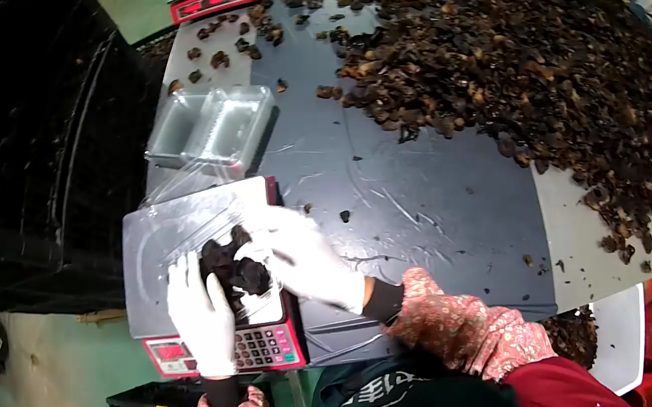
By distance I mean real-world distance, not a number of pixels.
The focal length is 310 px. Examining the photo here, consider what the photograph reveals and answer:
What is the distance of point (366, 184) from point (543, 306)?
1.362ft

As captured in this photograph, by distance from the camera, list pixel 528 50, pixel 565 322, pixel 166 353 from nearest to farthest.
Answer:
1. pixel 166 353
2. pixel 528 50
3. pixel 565 322

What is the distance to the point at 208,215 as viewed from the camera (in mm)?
448

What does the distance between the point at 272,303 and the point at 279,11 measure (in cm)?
74.5

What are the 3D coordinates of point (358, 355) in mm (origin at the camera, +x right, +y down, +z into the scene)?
(51, 257, 475)

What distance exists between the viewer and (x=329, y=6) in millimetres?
707

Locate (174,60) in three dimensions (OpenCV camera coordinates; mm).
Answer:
(-416, -394, 694)

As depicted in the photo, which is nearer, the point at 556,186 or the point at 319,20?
the point at 556,186

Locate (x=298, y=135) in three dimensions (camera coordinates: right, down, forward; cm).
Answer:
(-5.6, -13.5, 59.8)

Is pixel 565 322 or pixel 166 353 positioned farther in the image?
pixel 565 322

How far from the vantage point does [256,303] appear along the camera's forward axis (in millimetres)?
410

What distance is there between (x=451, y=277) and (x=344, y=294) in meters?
0.254

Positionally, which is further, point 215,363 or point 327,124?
point 327,124

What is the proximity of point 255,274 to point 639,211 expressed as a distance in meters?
0.847

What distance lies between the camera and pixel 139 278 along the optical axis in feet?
1.436

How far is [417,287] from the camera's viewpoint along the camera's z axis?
319 mm

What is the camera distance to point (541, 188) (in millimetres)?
518

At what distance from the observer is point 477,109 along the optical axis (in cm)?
54.3

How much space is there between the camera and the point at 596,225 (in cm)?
47.8

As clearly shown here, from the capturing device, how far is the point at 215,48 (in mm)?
693

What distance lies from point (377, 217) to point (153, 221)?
39.4cm

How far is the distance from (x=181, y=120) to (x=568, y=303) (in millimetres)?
886

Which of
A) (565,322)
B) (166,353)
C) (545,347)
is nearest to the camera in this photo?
(545,347)
